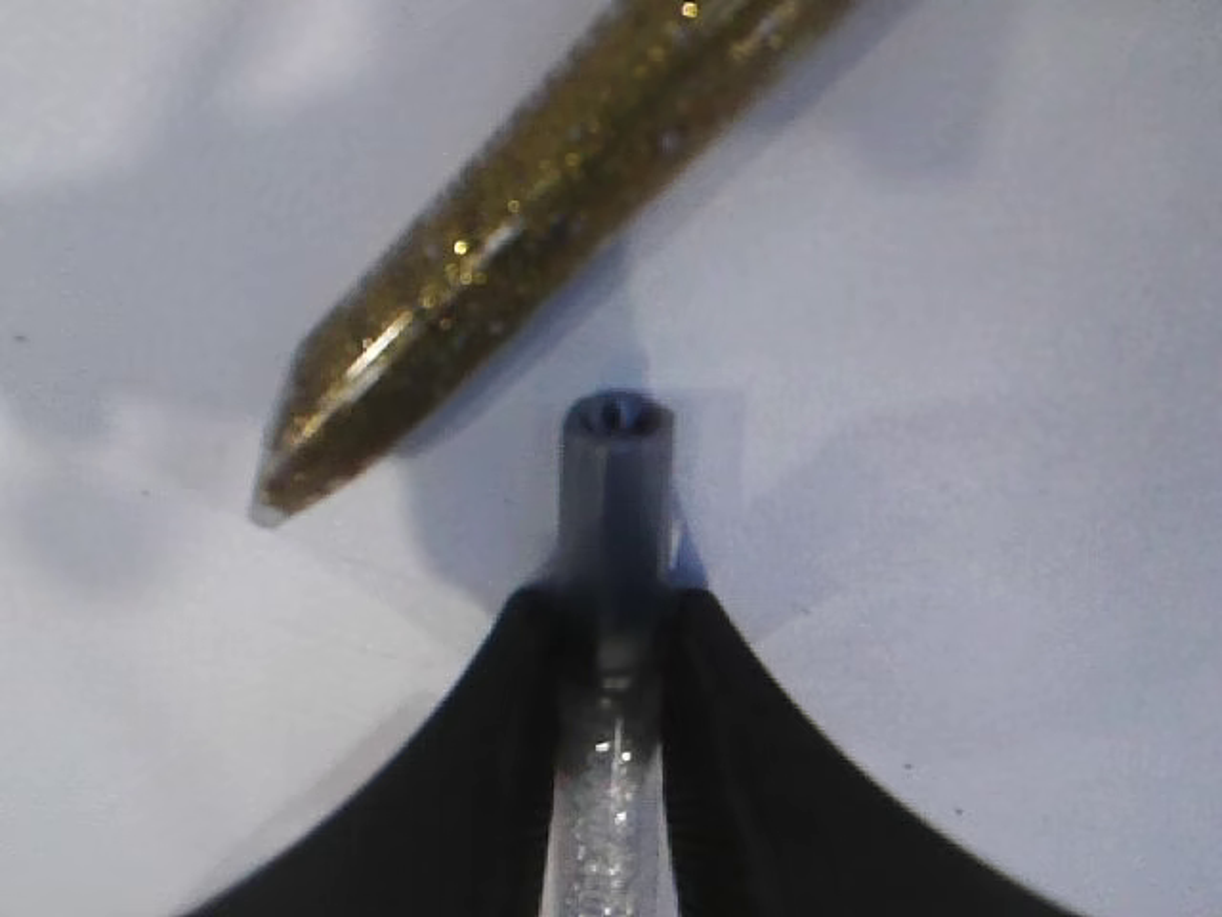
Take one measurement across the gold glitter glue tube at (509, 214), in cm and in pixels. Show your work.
Real size ≈ 1.3 cm
Opposite edges: (466, 169), (569, 276)
Apparent size = √((569 − 466)² + (276 − 169)²) = 149 px
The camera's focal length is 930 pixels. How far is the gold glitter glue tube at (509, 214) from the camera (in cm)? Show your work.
Distance from the camera = focal length × real size ÷ apparent size = 930 × 1.3 ÷ 149 = 8.1 cm
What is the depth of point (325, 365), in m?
0.09
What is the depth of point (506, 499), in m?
0.11
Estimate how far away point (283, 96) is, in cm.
8.6
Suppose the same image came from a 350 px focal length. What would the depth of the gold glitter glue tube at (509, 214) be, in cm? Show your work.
Distance from the camera = focal length × real size ÷ apparent size = 350 × 1.3 ÷ 149 = 3.1 cm
